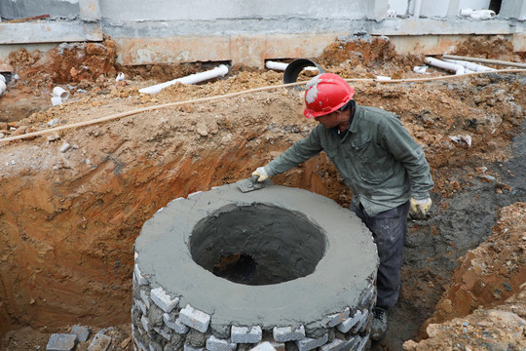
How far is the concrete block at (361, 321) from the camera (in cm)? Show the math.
Opposite edges: (368, 310), (354, 333)
Real size ≈ 17.8 cm
Size in pixels = √((368 - 354)² + (333 - 310)²) = 27 px
Focal length ≈ 380 px
Depth = focal length · real size / size in pixels = 380 · 17.8 / 27 = 250.5 cm
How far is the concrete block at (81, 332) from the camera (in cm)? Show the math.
Opposite edges: (70, 332), (90, 332)
Real size ≈ 22.2 cm
Size in pixels = 90 - 70 = 20 px
Depth = focal length · real size / size in pixels = 380 · 22.2 / 20 = 421.8 cm
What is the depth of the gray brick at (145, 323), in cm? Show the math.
Opposite edges: (143, 315), (145, 331)
Real size ≈ 10.4 cm
Size in pixels = √((145 - 143)² + (331 - 315)²) = 16 px
Depth = focal length · real size / size in pixels = 380 · 10.4 / 16 = 247.0 cm
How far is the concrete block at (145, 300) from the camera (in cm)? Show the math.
Opposite edges: (140, 289), (150, 306)
Real size ≈ 12.3 cm
Size in pixels = √((150 - 140)² + (306 - 289)²) = 20 px
Depth = focal length · real size / size in pixels = 380 · 12.3 / 20 = 233.7 cm
